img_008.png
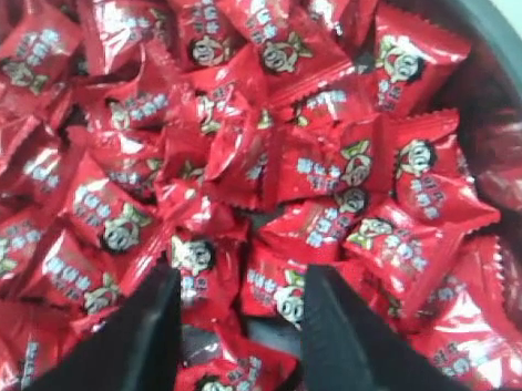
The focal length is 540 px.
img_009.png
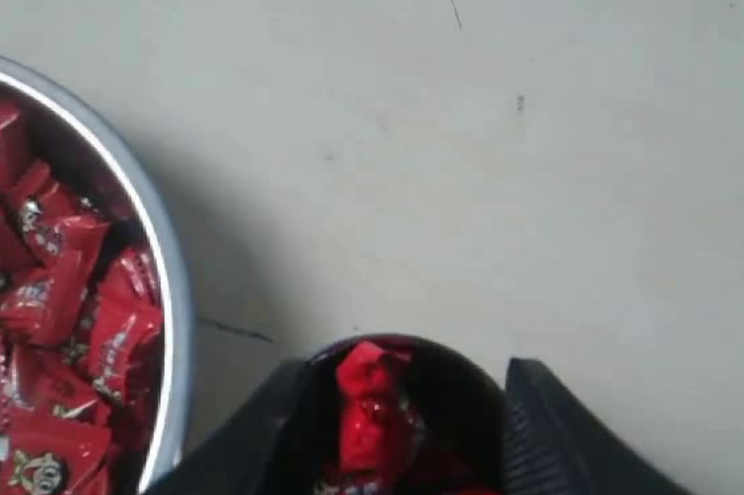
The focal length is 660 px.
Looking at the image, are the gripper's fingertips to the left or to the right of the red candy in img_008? left
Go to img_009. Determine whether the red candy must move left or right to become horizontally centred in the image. right
